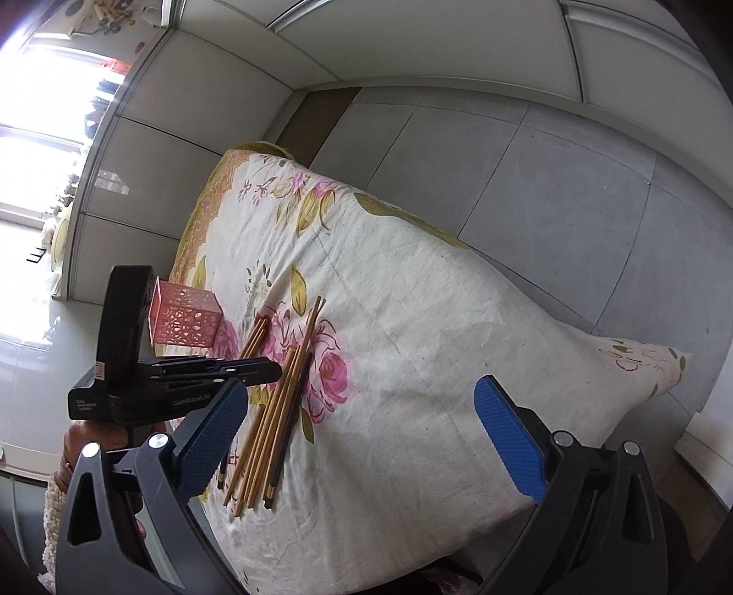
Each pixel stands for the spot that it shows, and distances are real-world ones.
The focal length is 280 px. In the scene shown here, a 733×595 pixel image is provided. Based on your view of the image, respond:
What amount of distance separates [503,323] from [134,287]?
220mm

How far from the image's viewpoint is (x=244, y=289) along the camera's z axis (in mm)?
345

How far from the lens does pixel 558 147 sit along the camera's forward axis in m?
0.381

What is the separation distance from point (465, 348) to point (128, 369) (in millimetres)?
208

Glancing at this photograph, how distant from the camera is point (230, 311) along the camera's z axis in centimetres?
36.4

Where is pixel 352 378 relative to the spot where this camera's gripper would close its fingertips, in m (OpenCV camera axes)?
(-0.008, 0.020, 0.075)

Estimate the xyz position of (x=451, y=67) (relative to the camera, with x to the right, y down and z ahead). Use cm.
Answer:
(19.0, -49.4, 41.7)

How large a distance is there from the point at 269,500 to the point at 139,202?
115.3cm

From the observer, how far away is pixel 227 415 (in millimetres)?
93

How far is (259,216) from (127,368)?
0.272 meters

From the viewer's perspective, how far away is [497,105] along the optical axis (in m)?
0.469

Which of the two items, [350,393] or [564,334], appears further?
[350,393]

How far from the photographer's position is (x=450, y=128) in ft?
1.791

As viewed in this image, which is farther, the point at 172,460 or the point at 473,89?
the point at 473,89

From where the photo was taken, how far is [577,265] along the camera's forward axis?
0.358 meters

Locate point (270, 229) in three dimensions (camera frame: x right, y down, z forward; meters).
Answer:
(-0.111, -0.090, 0.325)

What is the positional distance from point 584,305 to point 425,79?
2.062 ft

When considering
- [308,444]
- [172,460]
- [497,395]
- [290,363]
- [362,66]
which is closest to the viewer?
[172,460]

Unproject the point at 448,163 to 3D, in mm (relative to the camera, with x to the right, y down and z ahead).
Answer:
(188, -302, 538)

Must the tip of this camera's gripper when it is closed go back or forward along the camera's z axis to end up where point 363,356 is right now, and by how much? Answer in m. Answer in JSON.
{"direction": "forward", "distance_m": 0.070}

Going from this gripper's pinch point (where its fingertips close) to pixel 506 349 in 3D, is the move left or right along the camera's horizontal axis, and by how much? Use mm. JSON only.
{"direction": "right", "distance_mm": 76}

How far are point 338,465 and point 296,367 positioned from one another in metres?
0.092

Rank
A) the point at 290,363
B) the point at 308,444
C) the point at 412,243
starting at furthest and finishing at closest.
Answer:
1. the point at 290,363
2. the point at 308,444
3. the point at 412,243

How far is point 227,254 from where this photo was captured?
0.406 meters

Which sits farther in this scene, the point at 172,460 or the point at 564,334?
the point at 564,334

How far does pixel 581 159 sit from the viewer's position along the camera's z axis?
0.351 meters

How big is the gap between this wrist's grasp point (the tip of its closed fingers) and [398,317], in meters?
0.065
